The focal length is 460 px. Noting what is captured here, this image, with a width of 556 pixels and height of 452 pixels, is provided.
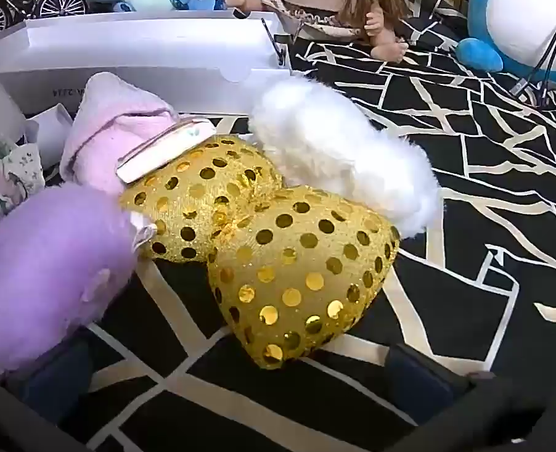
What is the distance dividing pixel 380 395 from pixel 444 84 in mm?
374

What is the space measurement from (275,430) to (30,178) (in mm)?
148

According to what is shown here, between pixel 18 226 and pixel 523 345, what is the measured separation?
204 millimetres

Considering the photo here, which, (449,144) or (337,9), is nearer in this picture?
(449,144)

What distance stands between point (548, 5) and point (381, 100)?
282 millimetres

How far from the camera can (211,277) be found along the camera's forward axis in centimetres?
16.5

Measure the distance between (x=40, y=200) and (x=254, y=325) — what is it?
96 mm

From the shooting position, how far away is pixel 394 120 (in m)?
0.336

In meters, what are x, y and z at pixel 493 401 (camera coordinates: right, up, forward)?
(0.045, -0.035, 0.082)

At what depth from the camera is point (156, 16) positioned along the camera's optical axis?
465 millimetres

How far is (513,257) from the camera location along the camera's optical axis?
21.5cm

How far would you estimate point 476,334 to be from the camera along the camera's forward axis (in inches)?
6.74

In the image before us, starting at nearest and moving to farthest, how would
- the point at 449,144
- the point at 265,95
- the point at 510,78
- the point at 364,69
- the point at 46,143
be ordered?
the point at 265,95, the point at 46,143, the point at 449,144, the point at 364,69, the point at 510,78

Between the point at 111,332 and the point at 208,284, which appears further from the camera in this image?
the point at 208,284

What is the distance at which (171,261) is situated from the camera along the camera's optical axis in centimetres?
18.3

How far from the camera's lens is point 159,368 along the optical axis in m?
0.146

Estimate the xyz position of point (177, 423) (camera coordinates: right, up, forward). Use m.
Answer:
(-0.030, -0.061, 0.130)

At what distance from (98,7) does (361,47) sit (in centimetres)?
32.9

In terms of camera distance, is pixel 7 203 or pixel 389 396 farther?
pixel 7 203

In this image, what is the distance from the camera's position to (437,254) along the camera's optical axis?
0.212 meters

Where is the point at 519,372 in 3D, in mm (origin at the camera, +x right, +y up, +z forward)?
(95, -56, 156)

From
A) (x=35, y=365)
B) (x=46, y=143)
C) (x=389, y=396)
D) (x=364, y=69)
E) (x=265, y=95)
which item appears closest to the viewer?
(x=35, y=365)

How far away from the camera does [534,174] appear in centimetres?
29.3
